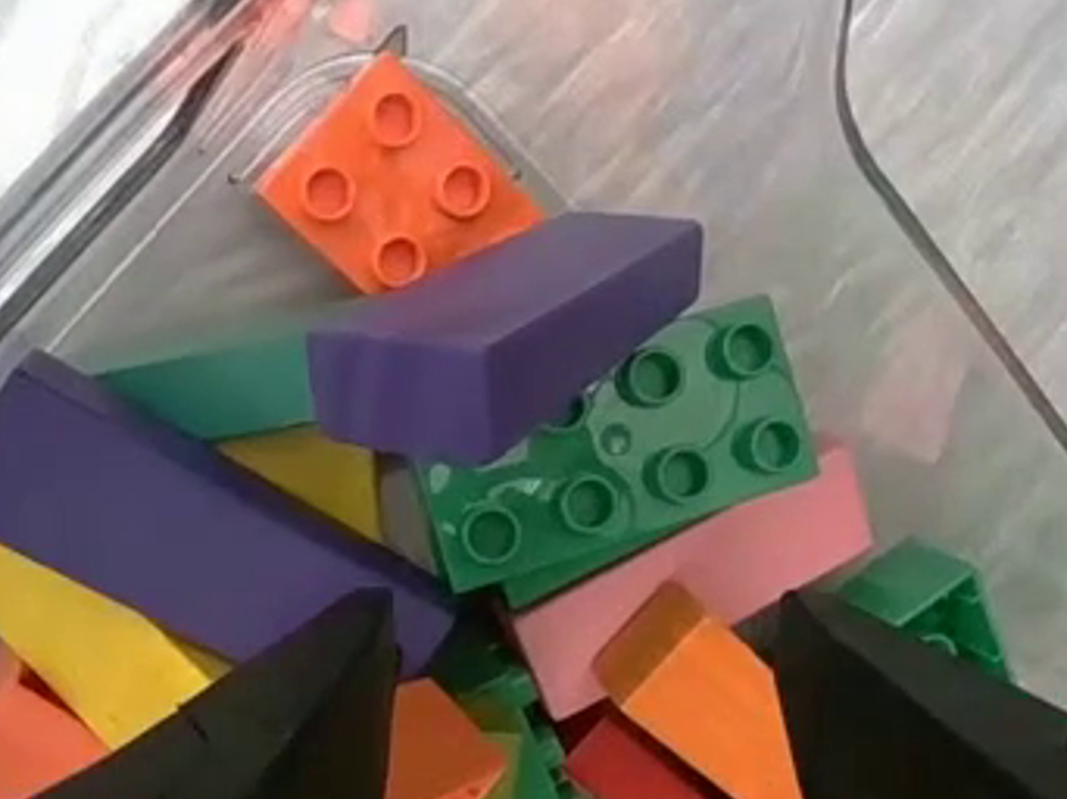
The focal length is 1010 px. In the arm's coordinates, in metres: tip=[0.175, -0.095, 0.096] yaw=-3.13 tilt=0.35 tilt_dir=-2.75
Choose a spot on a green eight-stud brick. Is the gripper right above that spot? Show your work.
Green eight-stud brick: pixel (628, 457)
Going straight down, the gripper lands at: (420, 516)
Offset right in the picture ≈ 0.033 m
Offset up in the picture ≈ 0.008 m
Picture right, in the arm's axes = (cos(yaw), sin(yaw)) = (cos(-3.13), sin(-3.13)) = (-1.000, -0.012)
Picture up, in the arm's axes = (-sin(yaw), cos(yaw)) = (0.012, -1.000)
Move = offset right × picture right + offset up × picture up = 0.033 × (-1.000, -0.012) + 0.008 × (0.012, -1.000) = (-0.033, -0.008) m
Target = tip + move = (0.175, -0.095) + (-0.033, -0.008) = (0.142, -0.103) m
Distance to move = √((-0.033)² + (-0.008)²) = 0.034 m
Lined up (within 0.02 m)? 0.034 ≥ 0.02, so no
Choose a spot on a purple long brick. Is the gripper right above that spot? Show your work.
Purple long brick: pixel (503, 329)
Going straight down, the gripper lands at: (420, 516)
Offset right in the picture ≈ -0.002 m
Offset up in the picture ≈ 0.032 m
Picture right, in the arm's axes = (cos(yaw), sin(yaw)) = (cos(-3.13), sin(-3.13)) = (-1.000, -0.012)
Picture up, in the arm's axes = (-sin(yaw), cos(yaw)) = (0.012, -1.000)
Move = offset right × picture right + offset up × picture up = -0.002 × (-1.000, -0.012) + 0.032 × (0.012, -1.000) = (0.002, -0.032) m
Target = tip + move = (0.175, -0.095) + (0.002, -0.032) = (0.177, -0.127) m
Distance to move = √(0.002² + (-0.032)²) = 0.032 m
Lined up (within 0.02 m)? 0.032 ≥ 0.02, so no
